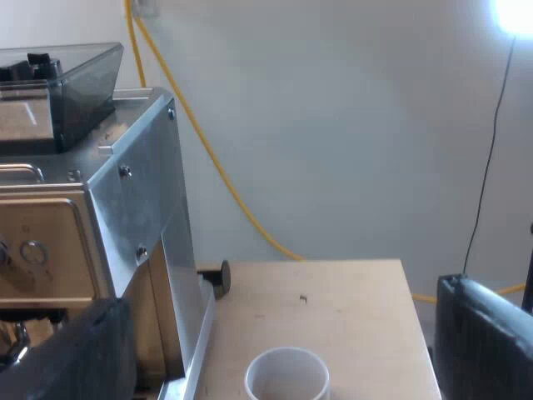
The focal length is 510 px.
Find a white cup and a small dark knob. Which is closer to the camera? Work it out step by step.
White cup: at (287, 374), depth ≈ 53.4 cm
Small dark knob: at (224, 277), depth ≈ 76.0 cm
Compare the depths: 53.4 < 76.0
Closer: white cup
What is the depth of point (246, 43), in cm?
114.5
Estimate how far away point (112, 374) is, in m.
0.097
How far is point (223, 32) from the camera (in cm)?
114.7
